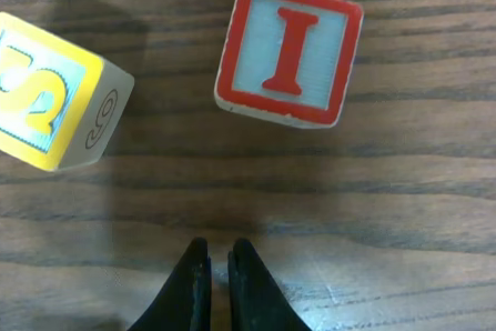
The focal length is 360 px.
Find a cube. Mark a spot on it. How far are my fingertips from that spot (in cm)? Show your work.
Where the fingertips would meet: pixel (213, 259), depth ≈ 9.5 cm
Cube: pixel (42, 93), depth ≈ 8.3 cm
Forward = object depth - fingertip depth = 8.3 - 9.5 = -1.2 cm
Right of the fingertips ≈ -3.9 cm
Down from the fingertips ≈ -4.2 cm
Total distance = √(forward² + right² + down²) = √((-1.2)² + (-3.9)² + (-4.2)²) = 5.9 cm
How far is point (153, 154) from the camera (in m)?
0.113
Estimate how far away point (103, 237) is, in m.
0.113
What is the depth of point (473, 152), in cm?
11.2
